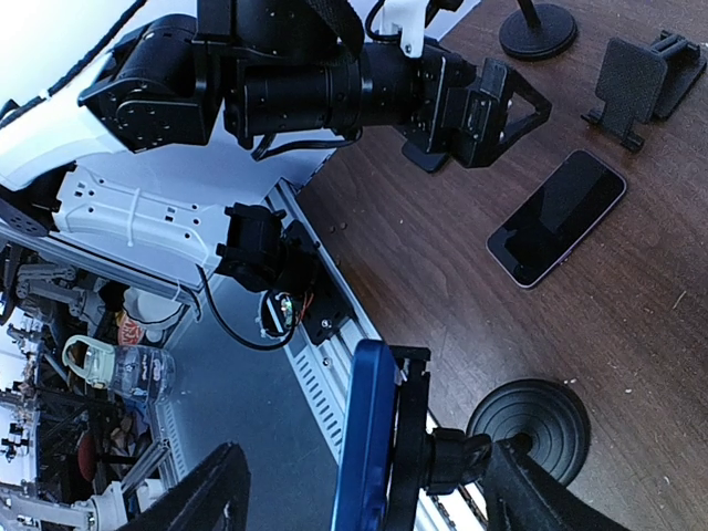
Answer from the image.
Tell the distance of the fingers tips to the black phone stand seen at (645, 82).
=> 376 millimetres
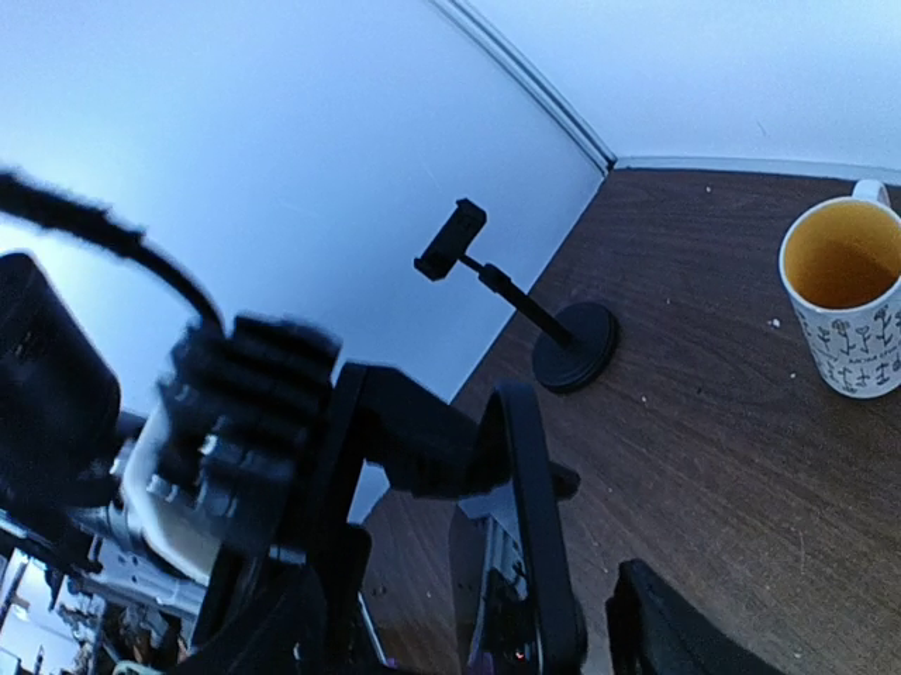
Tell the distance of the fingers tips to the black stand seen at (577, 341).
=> 444 millimetres
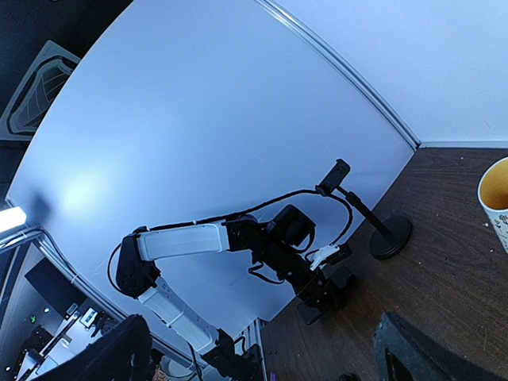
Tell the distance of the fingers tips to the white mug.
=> 357 millimetres
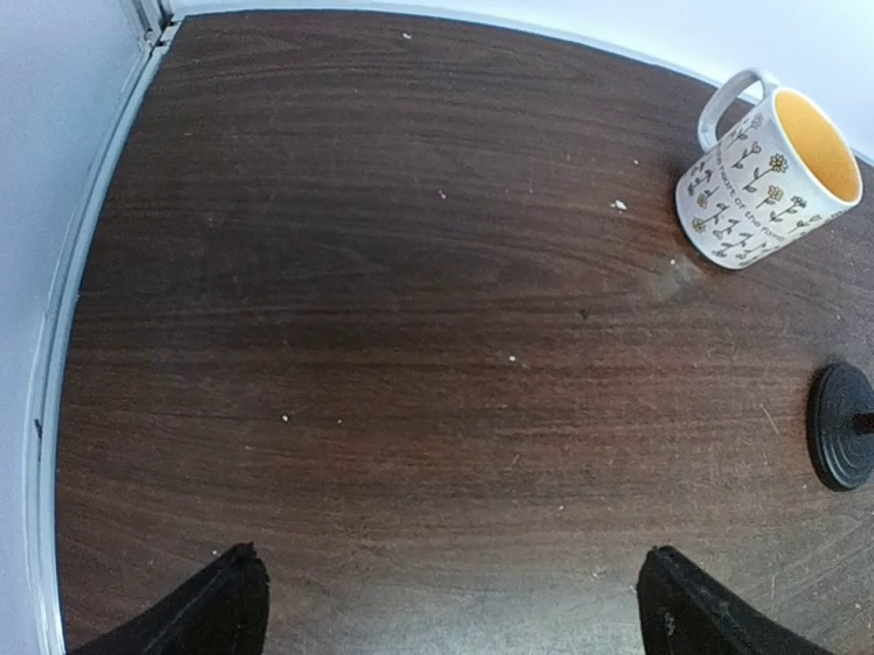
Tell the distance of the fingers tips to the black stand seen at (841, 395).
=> 378 millimetres
